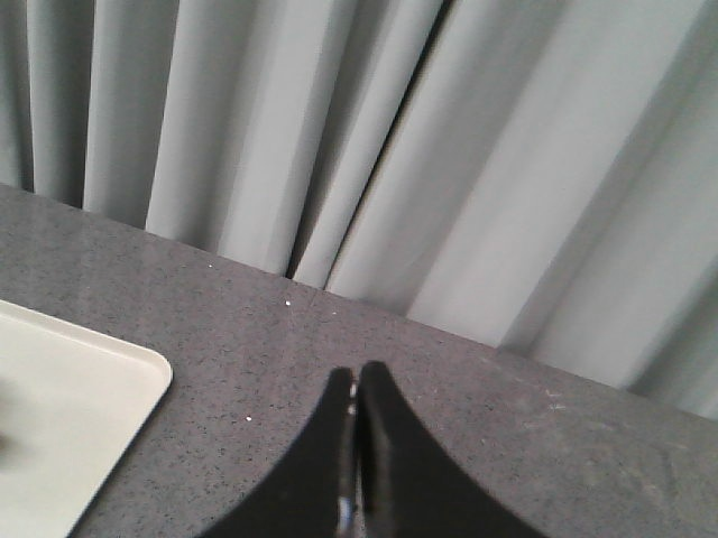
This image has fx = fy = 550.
Tell me how far into the scene the point at (620, 105) sits, measured from the camera. Measure in centimetres. Number only.
=> 55.0
Tell me how far into the scene the point at (184, 515) sits, measured from the camera. Measure in centimetres. Number only.
=> 40.5
Tell me how far into the scene the point at (60, 244) sits, measured from the camera. Measure in centimetres. Number only.
=> 62.5
Tell me how far into the scene the point at (682, 126) sits, measured from the camera. Measure in centimetres. Number only.
=> 58.3
Tell me how far into the scene the point at (591, 410) sits, measured from the camera. Measure in centimetres. Number only.
=> 65.0
